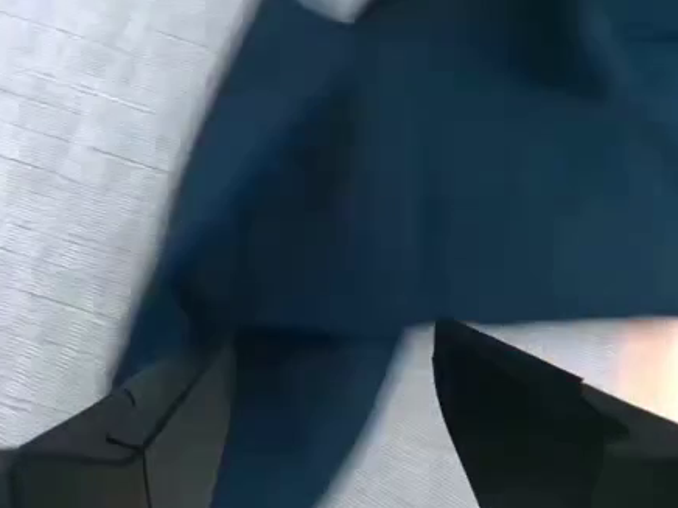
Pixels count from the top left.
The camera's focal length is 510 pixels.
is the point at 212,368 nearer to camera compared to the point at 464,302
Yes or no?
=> Yes.
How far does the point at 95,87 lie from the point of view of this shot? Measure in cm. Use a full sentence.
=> The depth of the point at 95,87 is 17.7 centimeters.
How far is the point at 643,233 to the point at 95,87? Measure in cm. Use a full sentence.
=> The 3D distance between the point at 643,233 and the point at 95,87 comes to 22.0 centimeters.
